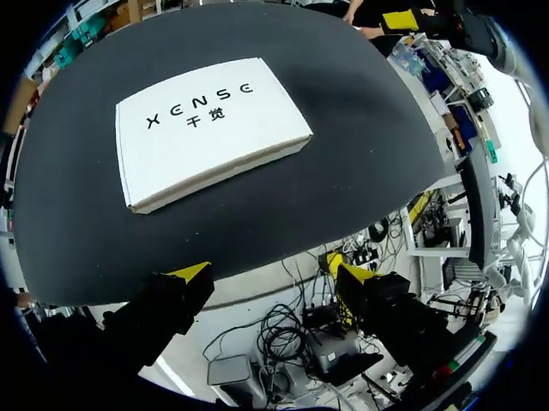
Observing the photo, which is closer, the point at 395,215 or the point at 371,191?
the point at 371,191

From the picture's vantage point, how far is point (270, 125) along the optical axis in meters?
0.168

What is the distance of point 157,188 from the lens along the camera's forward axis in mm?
133

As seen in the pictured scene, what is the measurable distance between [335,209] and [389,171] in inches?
5.34

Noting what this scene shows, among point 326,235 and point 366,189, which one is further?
point 366,189

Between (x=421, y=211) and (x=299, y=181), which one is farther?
(x=421, y=211)

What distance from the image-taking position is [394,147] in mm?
273

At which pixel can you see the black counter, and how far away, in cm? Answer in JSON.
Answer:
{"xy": [359, 103], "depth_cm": 26.9}

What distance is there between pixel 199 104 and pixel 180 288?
0.168 meters

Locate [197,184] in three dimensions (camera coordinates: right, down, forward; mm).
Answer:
(-74, -16, 160)

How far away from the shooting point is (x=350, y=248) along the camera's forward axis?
1.012 meters

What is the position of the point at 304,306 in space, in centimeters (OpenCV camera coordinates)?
(14.7, 55.3, 83.1)

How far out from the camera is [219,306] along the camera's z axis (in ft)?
2.468

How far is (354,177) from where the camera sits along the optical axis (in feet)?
0.765

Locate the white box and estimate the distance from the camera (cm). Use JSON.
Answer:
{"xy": [210, 128], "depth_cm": 15.3}

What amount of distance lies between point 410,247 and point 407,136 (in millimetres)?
1325

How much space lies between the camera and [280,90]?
0.181 meters

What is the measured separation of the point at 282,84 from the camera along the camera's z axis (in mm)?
233

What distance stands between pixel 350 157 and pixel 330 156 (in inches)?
1.36
